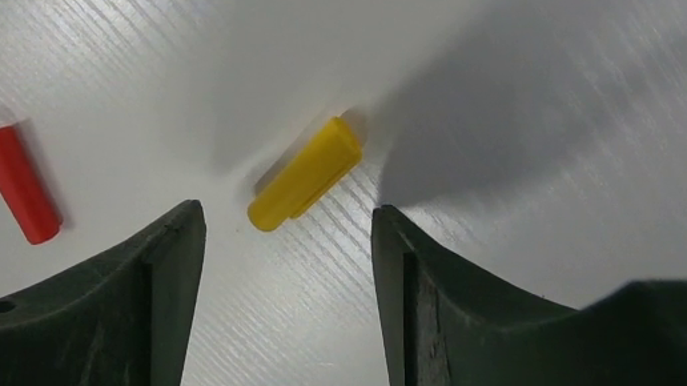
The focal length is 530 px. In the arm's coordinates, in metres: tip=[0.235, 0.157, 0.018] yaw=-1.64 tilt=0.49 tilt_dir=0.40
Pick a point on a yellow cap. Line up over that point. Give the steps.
Yellow cap: pixel (332, 152)
Where the gripper would land: (299, 206)
Offset right in the picture ≈ 0.009 m
Offset up in the picture ≈ 0.018 m
Picture right, in the arm's axes = (cos(yaw), sin(yaw)) = (cos(-1.64), sin(-1.64)) = (-0.069, -0.998)
Picture up, in the arm's axes = (-sin(yaw), cos(yaw)) = (0.998, -0.069)
Move = offset right * picture right + offset up * picture up = 0.009 * (-0.069, -0.998) + 0.018 * (0.998, -0.069) = (0.017, -0.010) m
Goal = tip + move = (0.235, 0.157) + (0.017, -0.010) = (0.252, 0.147) m
Distance to move = sqrt(0.017^2 + (-0.010)^2) = 0.01972 m
Lined up before the move (within 0.02 m)? 0.01972 < 0.02, so yes
